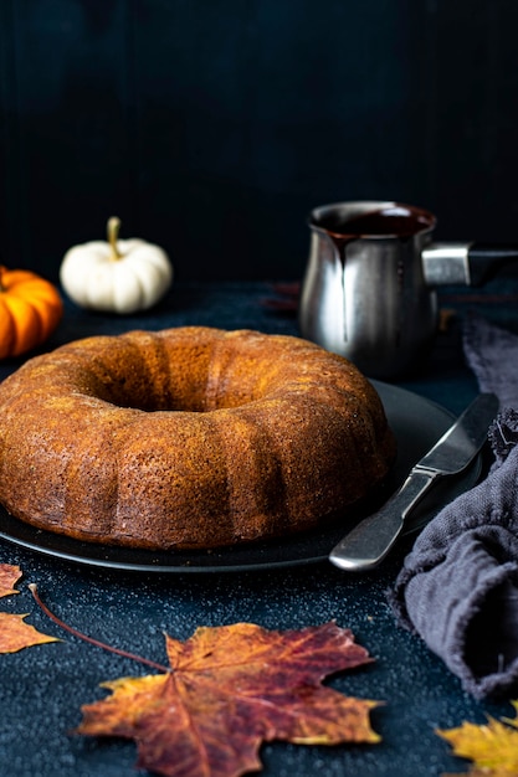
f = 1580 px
camera-to-small leaf stem at column 91, row 638 distance - 0.745 metres.
distance camera to the surface at column 200, row 159 - 1.601 metres.
shallower of the knife handle at column 381, row 526 and the chocolate sauce in pot at column 377, row 222 - The knife handle.
more remote of the white pumpkin at column 116, row 273 and the surface at column 272, row 107 - The surface at column 272, row 107.
viewer distance to the surface at column 314, row 593 - 0.779 metres.
3D distance between the knife handle at column 381, row 526 and the chocolate sauce in pot at column 377, row 222 - 0.367 metres.
estimated 3D distance, the small leaf stem at column 91, row 638 to the surface at column 200, row 159 - 0.925 metres.
the surface at column 234, row 227 z-depth - 1.643 metres.
